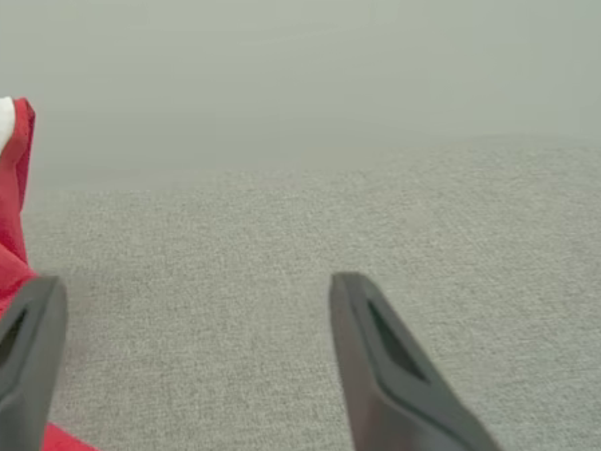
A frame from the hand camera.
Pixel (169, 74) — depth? 734 millimeters
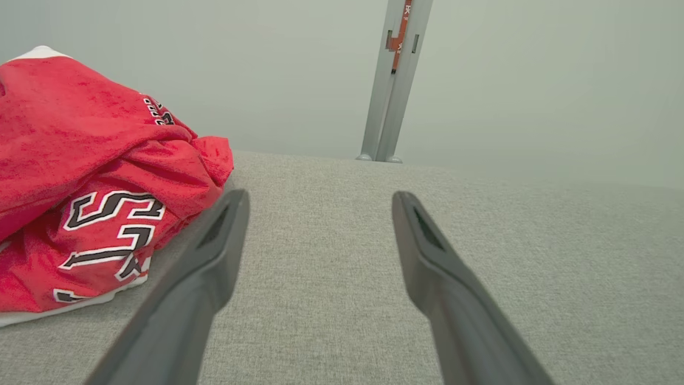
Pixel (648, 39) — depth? 740 millimeters
